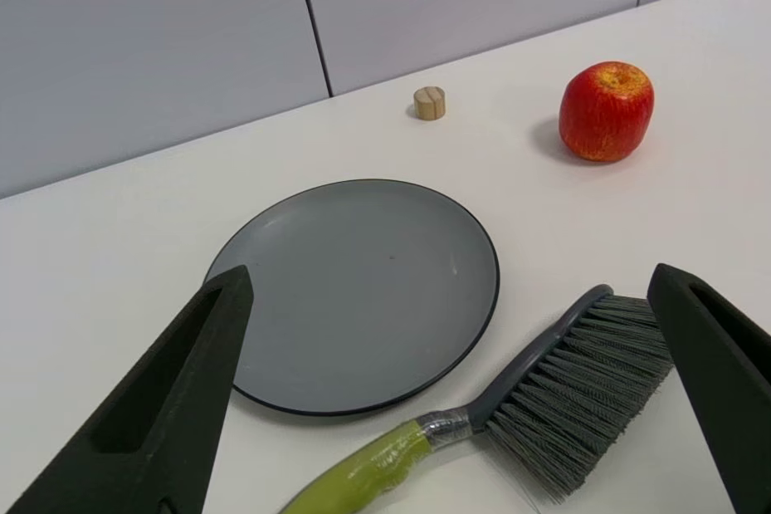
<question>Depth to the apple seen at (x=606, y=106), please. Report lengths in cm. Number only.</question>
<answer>44.0</answer>
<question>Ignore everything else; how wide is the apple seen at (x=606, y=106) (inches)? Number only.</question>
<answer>2.9</answer>
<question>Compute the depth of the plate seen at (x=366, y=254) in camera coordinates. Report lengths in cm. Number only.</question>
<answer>43.0</answer>
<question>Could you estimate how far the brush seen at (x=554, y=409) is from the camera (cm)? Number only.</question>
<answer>30.5</answer>
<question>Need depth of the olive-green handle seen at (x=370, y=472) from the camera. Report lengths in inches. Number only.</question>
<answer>11.9</answer>
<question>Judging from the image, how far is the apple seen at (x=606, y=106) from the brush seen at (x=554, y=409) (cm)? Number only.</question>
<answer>27.3</answer>
